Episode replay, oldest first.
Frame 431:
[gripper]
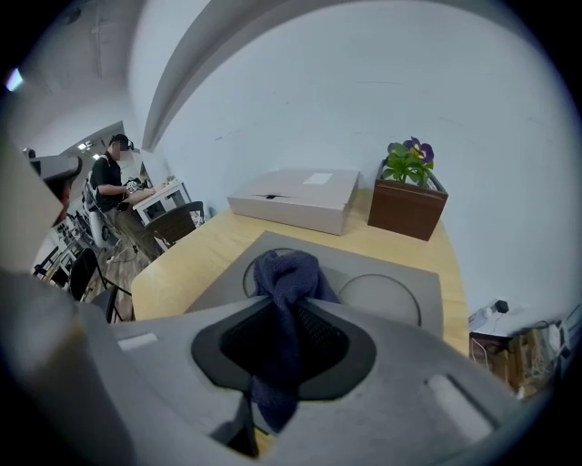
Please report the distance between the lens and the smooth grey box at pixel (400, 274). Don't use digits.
Twelve centimetres.
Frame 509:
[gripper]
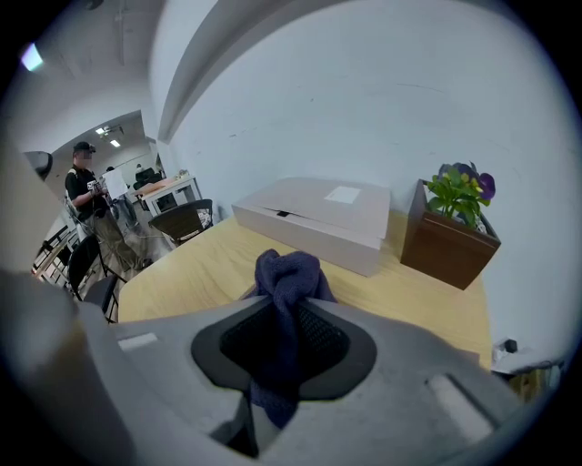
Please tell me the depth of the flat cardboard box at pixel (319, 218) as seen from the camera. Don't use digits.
Twenty-one centimetres.
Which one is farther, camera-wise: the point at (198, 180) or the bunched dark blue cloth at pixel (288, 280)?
The point at (198, 180).
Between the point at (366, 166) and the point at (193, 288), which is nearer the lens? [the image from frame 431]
The point at (193, 288).
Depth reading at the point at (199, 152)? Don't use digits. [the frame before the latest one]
Seventy-eight centimetres.
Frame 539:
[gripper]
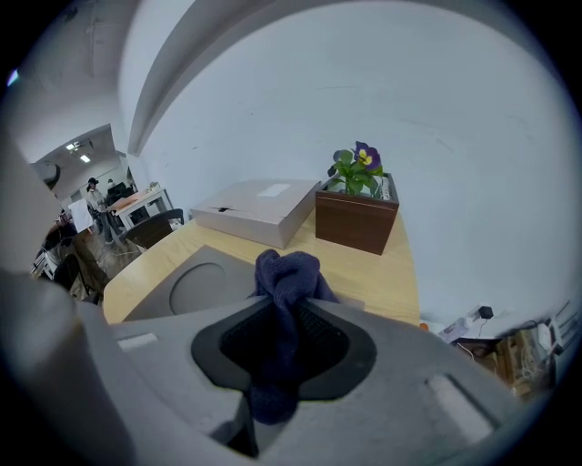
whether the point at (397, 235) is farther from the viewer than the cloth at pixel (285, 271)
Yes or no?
Yes.
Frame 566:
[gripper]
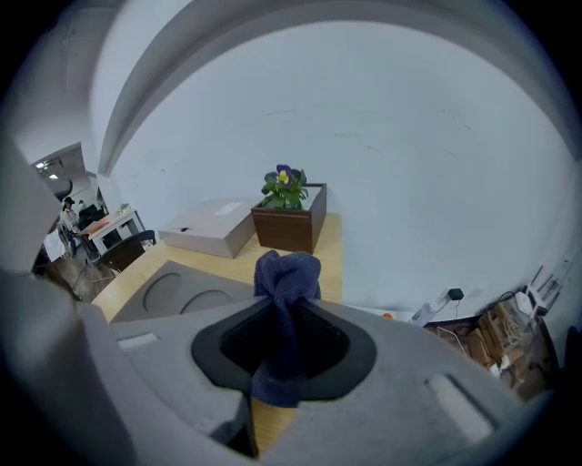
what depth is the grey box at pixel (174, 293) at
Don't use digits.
Sixteen centimetres.
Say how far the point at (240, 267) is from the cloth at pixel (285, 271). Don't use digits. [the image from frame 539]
Eight centimetres.
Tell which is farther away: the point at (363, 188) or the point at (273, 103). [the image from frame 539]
The point at (273, 103).
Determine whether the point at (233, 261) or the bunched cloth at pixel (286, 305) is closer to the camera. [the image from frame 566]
The bunched cloth at pixel (286, 305).
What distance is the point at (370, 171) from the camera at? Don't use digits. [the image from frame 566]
Thirty-two centimetres.
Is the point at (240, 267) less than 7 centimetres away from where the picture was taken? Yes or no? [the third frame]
No.
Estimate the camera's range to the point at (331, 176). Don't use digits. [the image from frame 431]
Thirty-four centimetres.
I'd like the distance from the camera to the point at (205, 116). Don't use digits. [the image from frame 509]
Sixty-four centimetres.
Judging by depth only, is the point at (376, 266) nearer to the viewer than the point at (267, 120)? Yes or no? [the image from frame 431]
Yes.
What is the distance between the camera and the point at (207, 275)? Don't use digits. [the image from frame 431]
Twenty-two centimetres.
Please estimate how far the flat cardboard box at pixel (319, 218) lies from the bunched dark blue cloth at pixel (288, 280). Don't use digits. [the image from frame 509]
Thirteen centimetres.
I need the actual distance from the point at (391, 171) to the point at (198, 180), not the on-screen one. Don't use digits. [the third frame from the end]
One hundred fifty-eight centimetres.
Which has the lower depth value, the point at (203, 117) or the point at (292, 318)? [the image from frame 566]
The point at (292, 318).
